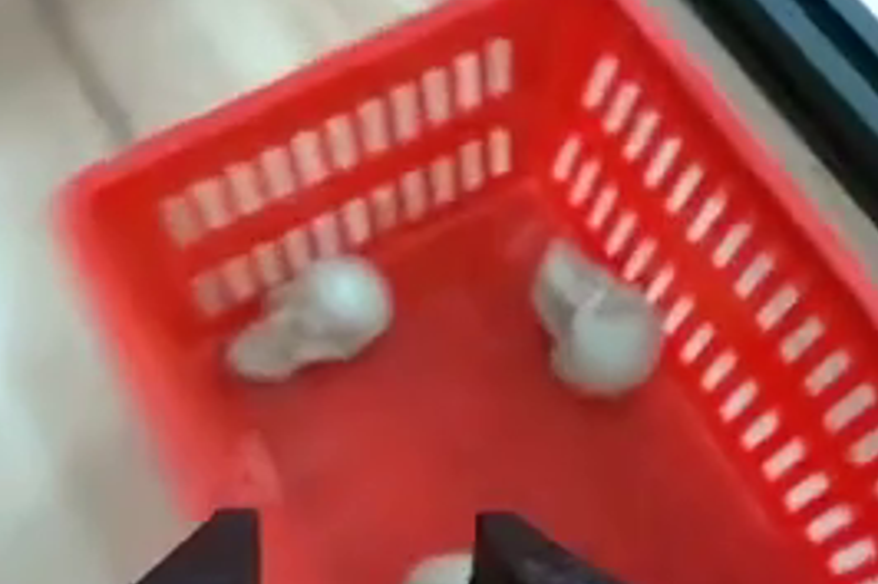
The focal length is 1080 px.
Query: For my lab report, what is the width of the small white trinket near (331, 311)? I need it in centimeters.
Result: Just about 1.8 cm.
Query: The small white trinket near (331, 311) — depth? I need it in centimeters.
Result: 21.8 cm from the camera.
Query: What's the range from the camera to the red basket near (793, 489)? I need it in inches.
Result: Depth: 8.0 in.
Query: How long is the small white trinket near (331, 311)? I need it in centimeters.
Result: close to 3.6 cm
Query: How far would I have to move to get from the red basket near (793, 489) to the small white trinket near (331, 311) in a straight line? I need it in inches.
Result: Around 3.7 in.
